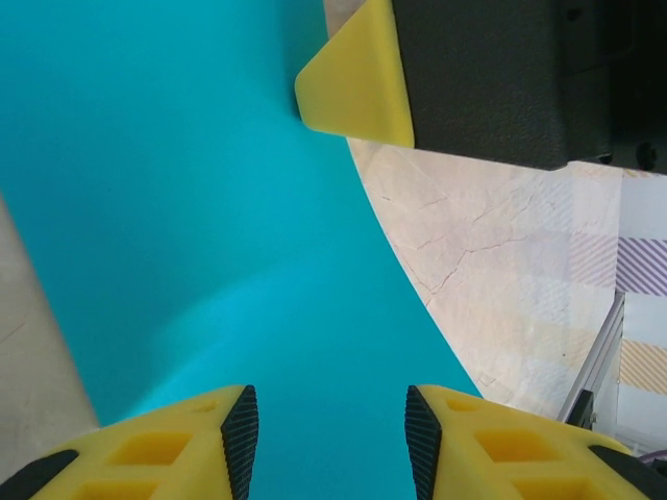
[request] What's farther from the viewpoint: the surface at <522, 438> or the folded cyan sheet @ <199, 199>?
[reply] folded cyan sheet @ <199, 199>
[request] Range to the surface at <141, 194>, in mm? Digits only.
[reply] 93
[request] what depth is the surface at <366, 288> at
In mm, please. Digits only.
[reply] 156
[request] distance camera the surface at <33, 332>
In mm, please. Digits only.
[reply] 81
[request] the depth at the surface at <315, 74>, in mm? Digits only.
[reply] 109
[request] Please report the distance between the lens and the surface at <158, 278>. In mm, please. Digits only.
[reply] 98
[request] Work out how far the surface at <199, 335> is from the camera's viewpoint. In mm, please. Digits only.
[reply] 108
